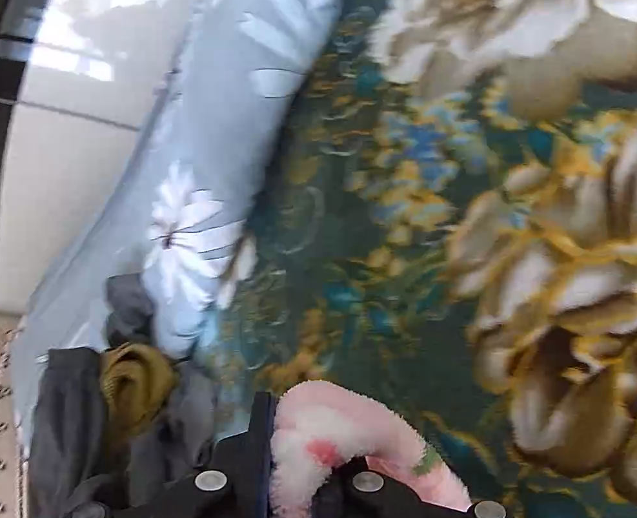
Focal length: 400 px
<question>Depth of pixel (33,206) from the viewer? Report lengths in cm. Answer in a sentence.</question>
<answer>Measured from the camera, pixel (33,206) is 135.5 cm away.</answer>
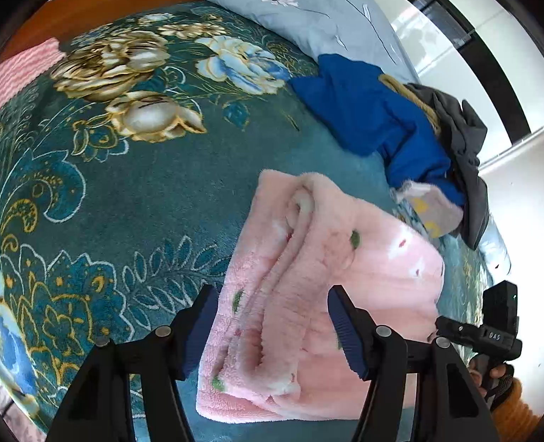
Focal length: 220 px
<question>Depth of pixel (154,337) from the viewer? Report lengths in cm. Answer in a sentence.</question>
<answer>Measured from the camera, pixel (154,337) is 6.5 cm away.</answer>
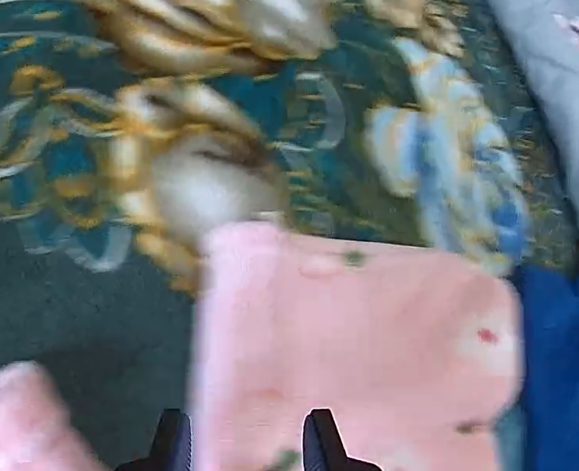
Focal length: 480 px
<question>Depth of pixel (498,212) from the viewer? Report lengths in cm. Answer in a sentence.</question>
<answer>Measured from the camera, pixel (498,212) is 36.1 cm away.</answer>
